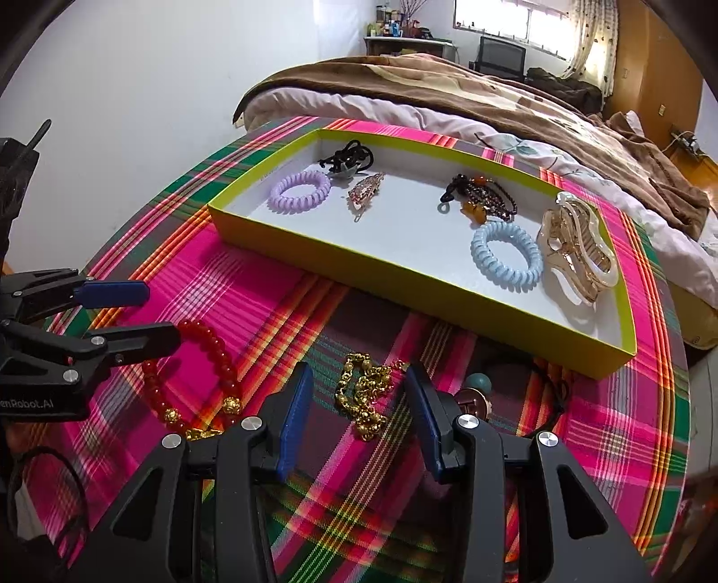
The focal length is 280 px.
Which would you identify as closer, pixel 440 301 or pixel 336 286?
pixel 440 301

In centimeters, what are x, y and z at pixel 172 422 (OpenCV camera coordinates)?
(-9.3, 6.1, 10.6)

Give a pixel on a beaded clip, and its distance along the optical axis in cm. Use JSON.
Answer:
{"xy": [366, 189], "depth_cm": 21.1}

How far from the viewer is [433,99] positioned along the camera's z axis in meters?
0.549

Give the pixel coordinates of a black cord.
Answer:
(552, 395)

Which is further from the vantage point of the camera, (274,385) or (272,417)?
(274,385)

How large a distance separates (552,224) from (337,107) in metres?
0.614

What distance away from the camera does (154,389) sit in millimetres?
115

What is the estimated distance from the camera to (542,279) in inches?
6.17

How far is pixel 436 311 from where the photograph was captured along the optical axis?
0.137 metres

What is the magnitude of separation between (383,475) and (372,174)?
229 millimetres

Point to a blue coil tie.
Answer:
(505, 254)

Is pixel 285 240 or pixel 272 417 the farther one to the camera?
pixel 285 240

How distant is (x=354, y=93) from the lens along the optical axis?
1.888 feet

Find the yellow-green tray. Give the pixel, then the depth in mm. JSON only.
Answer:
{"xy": [278, 238], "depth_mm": 148}

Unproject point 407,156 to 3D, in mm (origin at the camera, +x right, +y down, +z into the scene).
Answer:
(45, -131, 223)

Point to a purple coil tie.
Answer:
(299, 191)

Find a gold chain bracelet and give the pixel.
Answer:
(364, 395)

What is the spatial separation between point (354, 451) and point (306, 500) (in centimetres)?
3.1

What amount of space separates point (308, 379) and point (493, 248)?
0.488 feet

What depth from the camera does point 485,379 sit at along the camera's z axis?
4.44 inches

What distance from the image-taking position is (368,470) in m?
0.102

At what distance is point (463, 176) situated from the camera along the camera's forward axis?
0.666ft
